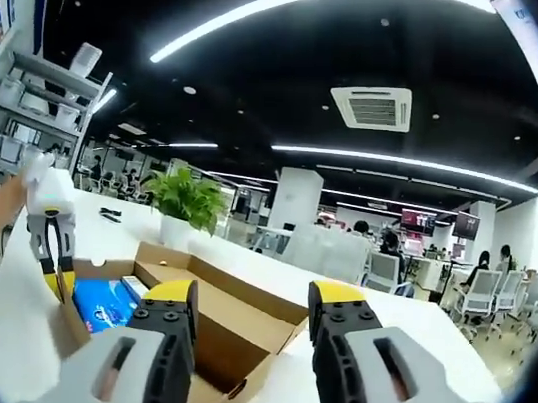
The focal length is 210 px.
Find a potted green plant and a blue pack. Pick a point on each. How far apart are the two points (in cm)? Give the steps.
Potted green plant: pixel (190, 199), depth ≈ 81.5 cm
Blue pack: pixel (103, 304), depth ≈ 20.7 cm
Offset across the image ≈ 11.6 cm
Depth offset = 81.5 - 20.7 = 60.8 cm
Distance = sqrt(offset across the image^2 + depth offset^2) = sqrt(11.6^2 + 60.8^2) = 61.9 cm
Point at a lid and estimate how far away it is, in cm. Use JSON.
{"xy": [227, 292], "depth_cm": 39.5}
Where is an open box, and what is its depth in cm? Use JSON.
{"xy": [229, 329], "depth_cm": 21.3}
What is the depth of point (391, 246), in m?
1.977
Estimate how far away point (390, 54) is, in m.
1.361
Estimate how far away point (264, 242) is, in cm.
431.3
